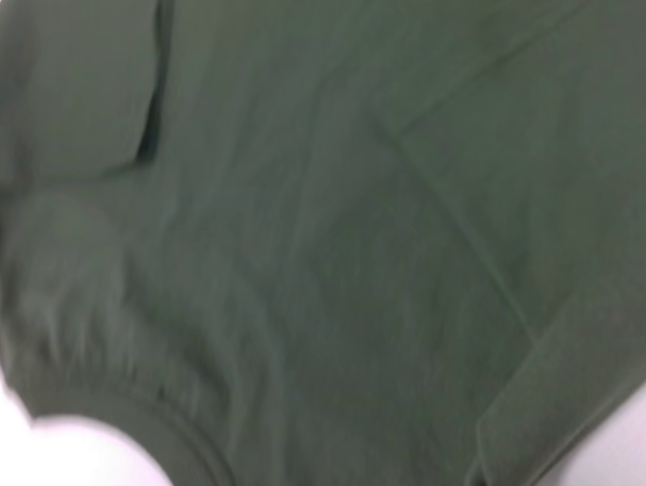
**How far from point (451, 312) is point (294, 79), in centimetres?**
13.6 centimetres

**Find the depth of point (451, 312). [centimetres]**
23.6 centimetres

**What is the depth value of point (311, 49), in centimetres?**
30.0 centimetres

**closer one? point (585, 151) / point (294, 79)**
Point (585, 151)

**From the camera, how far is point (432, 237), in centimetres?**
24.7 centimetres

**Distance of point (471, 259) from the lens, in centimetres?**
23.7 centimetres

